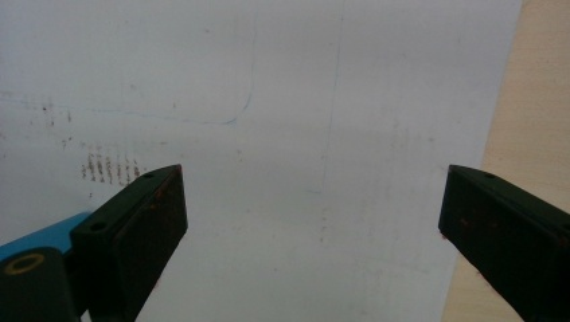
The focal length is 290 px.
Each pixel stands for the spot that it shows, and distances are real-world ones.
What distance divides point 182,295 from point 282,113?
24.5 centimetres

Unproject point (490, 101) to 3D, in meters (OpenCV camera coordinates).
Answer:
(0.172, -0.050, 0.242)

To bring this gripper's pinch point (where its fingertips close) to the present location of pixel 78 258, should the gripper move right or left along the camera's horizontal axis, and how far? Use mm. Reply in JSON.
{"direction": "left", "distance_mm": 52}

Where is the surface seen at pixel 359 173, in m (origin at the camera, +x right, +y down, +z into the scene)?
(0.071, 0.012, 0.275)

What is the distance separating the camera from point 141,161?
12.60 inches

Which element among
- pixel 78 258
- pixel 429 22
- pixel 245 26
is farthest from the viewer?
pixel 245 26

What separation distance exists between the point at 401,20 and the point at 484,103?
99 mm

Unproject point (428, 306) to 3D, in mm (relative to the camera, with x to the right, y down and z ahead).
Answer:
(142, 144, 287)

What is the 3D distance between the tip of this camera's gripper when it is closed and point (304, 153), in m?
0.171

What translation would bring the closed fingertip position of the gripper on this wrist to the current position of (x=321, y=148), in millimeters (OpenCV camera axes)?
(27, -19, 166)

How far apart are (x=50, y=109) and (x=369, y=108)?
350 mm

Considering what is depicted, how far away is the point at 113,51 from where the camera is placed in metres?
0.303

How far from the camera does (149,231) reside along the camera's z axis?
0.072 metres

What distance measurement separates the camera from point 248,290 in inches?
12.73

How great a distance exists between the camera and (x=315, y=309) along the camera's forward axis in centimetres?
31.2

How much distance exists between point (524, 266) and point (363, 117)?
21.2 cm

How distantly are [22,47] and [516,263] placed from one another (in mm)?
456

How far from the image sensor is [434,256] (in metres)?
0.276

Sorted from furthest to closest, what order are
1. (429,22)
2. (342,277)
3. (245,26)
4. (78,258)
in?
(342,277)
(245,26)
(429,22)
(78,258)

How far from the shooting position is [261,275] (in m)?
0.316

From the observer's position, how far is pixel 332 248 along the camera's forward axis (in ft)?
0.967

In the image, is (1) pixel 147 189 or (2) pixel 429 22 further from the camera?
(2) pixel 429 22

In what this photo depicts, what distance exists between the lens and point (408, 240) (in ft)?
0.913

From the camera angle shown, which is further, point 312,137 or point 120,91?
point 120,91

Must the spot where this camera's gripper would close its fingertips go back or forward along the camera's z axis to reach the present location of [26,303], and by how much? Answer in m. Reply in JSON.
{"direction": "back", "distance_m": 0.064}

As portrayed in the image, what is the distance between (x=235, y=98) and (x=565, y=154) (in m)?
0.298

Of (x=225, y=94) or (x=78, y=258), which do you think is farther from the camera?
(x=225, y=94)
